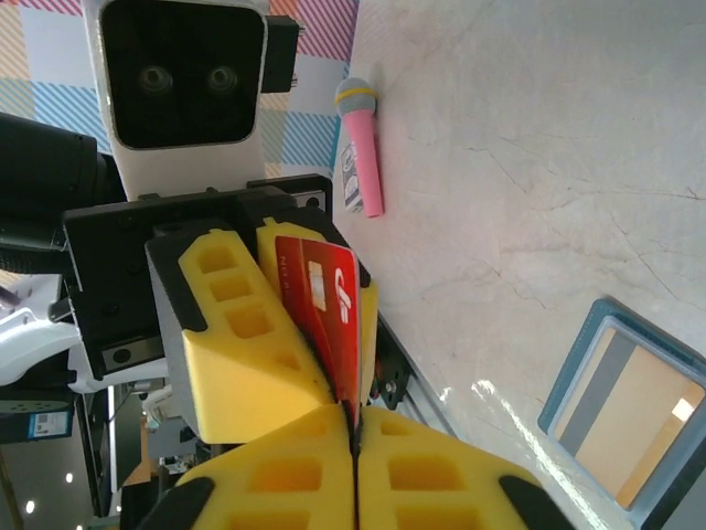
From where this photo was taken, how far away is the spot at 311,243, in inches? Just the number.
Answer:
3.8
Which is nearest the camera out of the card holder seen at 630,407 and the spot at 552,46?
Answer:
card holder seen at 630,407
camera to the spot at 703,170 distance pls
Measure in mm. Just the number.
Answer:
207
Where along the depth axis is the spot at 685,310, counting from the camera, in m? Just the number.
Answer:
0.215
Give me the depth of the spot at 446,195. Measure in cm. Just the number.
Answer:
41.2
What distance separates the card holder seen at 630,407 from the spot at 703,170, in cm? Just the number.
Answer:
12.6
